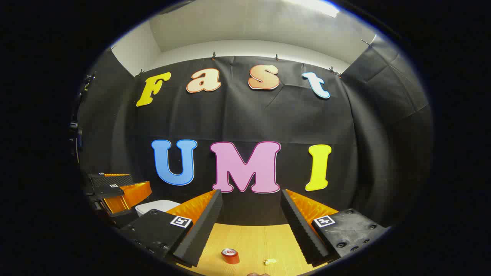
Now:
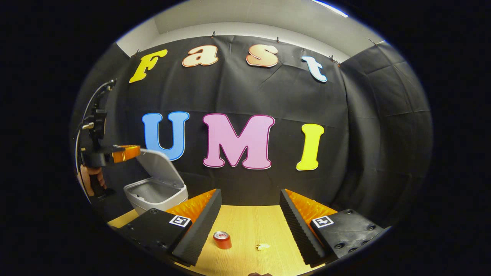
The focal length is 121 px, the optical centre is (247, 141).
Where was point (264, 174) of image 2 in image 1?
[273, 197]
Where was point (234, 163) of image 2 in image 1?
[242, 188]
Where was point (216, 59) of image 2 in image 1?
[219, 84]
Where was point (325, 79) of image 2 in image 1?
[328, 94]
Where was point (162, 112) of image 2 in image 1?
[170, 139]
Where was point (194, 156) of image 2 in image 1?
[204, 181]
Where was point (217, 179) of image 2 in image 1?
[227, 203]
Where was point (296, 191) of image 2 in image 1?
hidden
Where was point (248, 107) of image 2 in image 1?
[254, 134]
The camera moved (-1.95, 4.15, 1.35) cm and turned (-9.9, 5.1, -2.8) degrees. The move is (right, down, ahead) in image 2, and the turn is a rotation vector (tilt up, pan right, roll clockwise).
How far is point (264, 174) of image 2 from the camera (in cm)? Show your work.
In image 1: (273, 197)
Lens distortion: too large to triangulate
Depth ≈ 59.4 cm
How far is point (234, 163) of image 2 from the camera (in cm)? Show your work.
In image 1: (242, 188)
Lens distortion: too large to triangulate
Depth ≈ 57.4 cm
